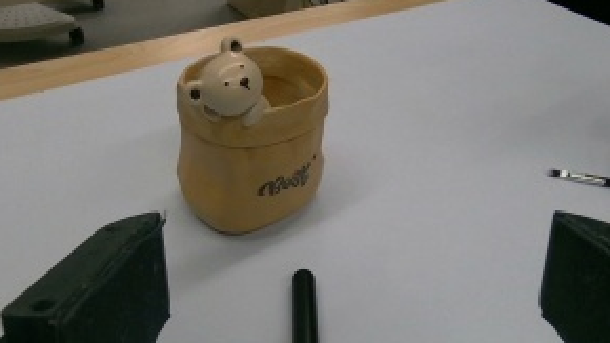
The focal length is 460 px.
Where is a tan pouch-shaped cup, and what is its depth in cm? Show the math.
Position in the image: (249, 167)
Opposite edges: (181, 139), (320, 139)
Size in the image = 320 − 181 = 139 px
True size ≈ 7.3 cm
Distance from the camera = focal length × true size / size in the image = 460 × 7.3 / 139 = 24.2 cm
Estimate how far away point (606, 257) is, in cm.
7.4
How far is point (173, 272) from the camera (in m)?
0.238
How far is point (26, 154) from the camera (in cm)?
29.8
